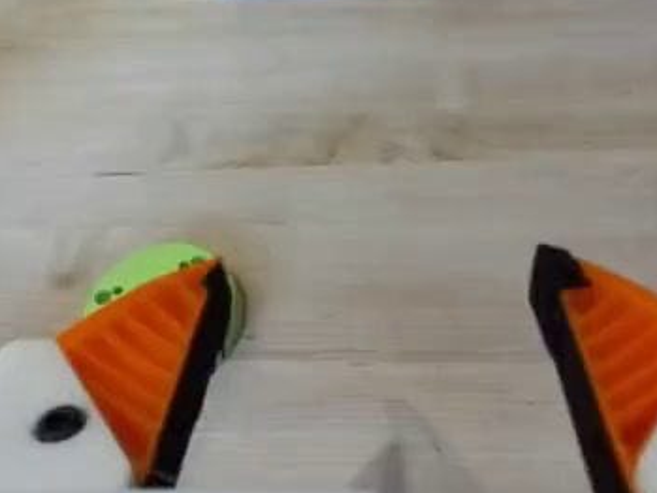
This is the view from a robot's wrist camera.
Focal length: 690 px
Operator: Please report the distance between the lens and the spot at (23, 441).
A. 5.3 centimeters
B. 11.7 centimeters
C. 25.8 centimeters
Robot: B
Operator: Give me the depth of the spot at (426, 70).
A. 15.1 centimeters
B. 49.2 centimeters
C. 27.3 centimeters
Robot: B
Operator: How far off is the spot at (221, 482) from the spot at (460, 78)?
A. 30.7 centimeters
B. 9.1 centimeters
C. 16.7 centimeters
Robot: A
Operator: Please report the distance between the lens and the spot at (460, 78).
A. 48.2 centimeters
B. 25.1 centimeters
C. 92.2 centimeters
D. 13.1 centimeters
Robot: A
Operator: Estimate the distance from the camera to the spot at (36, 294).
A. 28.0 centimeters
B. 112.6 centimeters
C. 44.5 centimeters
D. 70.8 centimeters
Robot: C
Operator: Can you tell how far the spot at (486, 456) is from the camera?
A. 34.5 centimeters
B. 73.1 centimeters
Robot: A
